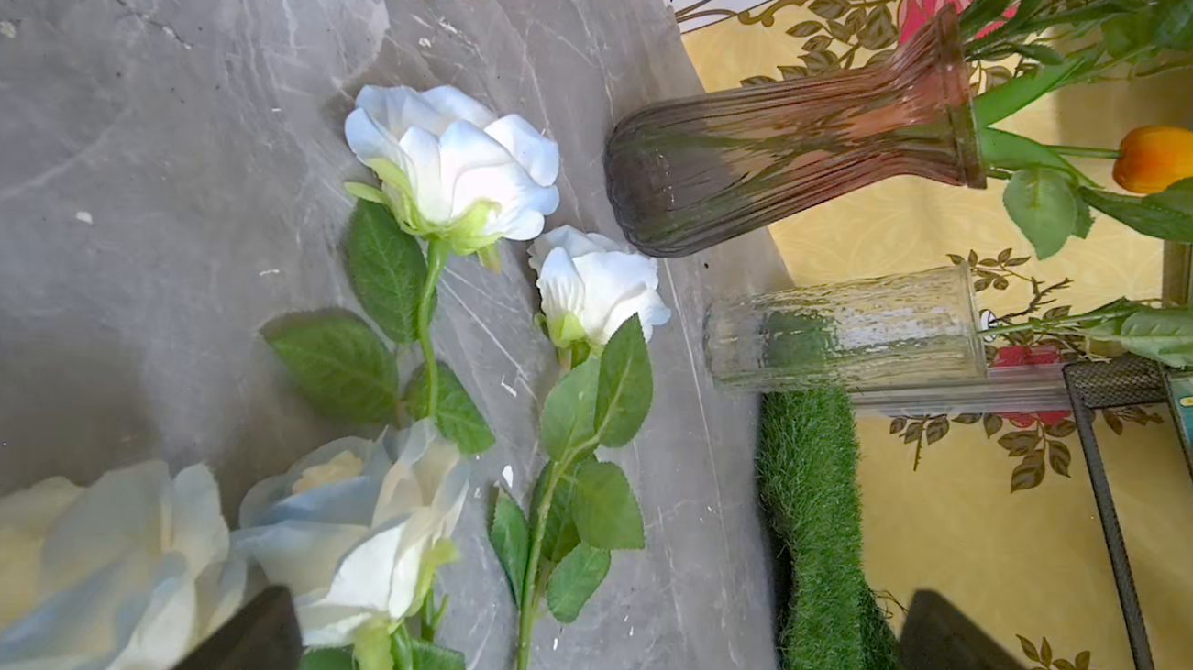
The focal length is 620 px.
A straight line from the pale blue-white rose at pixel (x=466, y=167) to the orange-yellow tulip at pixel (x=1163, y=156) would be 36 cm long.
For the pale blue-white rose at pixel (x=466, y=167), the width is 5 cm.
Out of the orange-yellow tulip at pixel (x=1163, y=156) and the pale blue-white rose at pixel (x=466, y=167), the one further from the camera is the orange-yellow tulip.
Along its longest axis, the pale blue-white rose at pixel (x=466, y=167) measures 9 cm.
